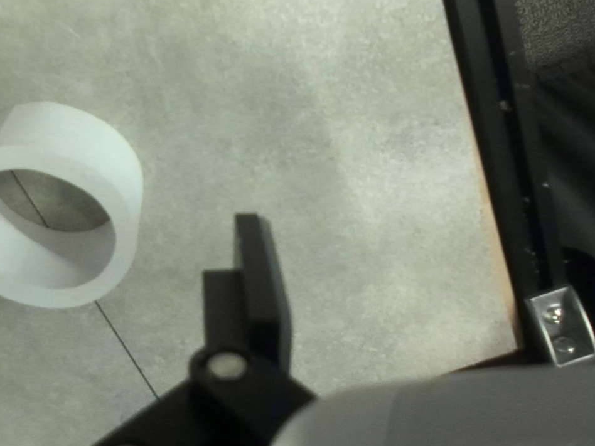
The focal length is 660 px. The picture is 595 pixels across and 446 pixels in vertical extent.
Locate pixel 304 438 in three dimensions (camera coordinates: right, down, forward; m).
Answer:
(0.001, 0.026, 0.081)

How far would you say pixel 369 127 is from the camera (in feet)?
0.849

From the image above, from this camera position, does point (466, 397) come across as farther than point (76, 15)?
No

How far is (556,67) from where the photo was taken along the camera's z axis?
3.903 ft

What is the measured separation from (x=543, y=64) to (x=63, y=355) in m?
1.074

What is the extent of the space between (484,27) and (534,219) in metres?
0.085

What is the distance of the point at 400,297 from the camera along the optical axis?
11.84 inches

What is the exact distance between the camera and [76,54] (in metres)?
0.228

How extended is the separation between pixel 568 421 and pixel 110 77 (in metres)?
0.194

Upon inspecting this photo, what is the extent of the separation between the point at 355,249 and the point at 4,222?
14.0 cm

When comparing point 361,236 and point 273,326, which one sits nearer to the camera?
point 273,326

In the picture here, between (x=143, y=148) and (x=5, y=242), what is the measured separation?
61 millimetres

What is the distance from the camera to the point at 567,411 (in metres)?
0.085

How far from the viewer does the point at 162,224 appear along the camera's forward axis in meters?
0.266

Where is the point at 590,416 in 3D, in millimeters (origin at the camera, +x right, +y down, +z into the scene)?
(34, 23, 84)

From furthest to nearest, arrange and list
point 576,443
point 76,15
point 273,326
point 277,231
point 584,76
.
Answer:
point 584,76
point 277,231
point 76,15
point 273,326
point 576,443

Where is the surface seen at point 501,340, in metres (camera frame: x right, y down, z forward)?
(0.091, 0.054, 0.320)

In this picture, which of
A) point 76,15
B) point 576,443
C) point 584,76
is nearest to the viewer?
point 576,443

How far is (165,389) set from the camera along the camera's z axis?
0.308m

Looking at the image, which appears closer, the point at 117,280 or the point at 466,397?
the point at 466,397

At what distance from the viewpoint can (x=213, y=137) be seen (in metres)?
0.251

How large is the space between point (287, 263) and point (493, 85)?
0.104 metres

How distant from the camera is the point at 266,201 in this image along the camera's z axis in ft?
0.878
